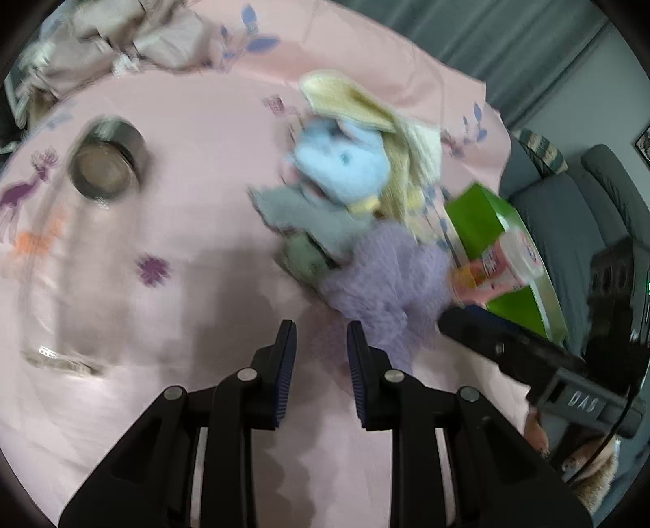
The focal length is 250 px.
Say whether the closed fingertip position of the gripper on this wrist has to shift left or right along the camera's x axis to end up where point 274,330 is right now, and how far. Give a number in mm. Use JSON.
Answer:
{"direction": "left", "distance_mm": 33}

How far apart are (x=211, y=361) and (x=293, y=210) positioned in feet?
0.449

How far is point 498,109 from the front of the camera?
0.924m

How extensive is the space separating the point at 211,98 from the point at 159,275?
25.3cm

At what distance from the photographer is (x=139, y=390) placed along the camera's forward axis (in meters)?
0.099

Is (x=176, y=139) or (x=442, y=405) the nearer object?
(x=442, y=405)

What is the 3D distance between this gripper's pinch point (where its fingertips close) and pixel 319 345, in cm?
4.1

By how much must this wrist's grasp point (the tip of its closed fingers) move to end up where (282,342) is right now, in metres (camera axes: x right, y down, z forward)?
(-0.017, -0.004, -0.034)

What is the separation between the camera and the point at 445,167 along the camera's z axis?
471 mm

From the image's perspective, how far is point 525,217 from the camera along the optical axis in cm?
68.1

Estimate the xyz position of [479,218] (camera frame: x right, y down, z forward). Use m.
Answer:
(0.215, -0.066, 0.297)

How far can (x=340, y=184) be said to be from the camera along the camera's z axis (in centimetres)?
18.3

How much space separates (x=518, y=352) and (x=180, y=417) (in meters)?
0.139

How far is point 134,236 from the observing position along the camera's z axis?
139 mm

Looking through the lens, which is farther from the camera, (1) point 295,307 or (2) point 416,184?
(2) point 416,184

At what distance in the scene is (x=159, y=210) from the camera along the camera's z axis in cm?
15.6

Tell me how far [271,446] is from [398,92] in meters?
0.614

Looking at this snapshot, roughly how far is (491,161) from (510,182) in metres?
0.209

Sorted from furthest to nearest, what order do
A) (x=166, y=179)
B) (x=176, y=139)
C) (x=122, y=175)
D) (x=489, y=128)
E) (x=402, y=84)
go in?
1. (x=489, y=128)
2. (x=402, y=84)
3. (x=176, y=139)
4. (x=166, y=179)
5. (x=122, y=175)

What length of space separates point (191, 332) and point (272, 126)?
0.829ft

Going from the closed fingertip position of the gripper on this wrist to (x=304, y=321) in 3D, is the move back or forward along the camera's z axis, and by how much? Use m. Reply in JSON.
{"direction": "forward", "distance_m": 0.040}

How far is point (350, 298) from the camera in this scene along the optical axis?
0.436 feet

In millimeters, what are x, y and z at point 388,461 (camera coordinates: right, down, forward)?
(47, 144, 138)

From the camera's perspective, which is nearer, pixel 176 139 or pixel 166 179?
pixel 166 179

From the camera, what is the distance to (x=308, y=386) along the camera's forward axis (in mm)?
148

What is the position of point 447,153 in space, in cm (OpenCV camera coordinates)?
(32.1, -29.6, 55.4)

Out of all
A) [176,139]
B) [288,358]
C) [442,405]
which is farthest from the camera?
[176,139]
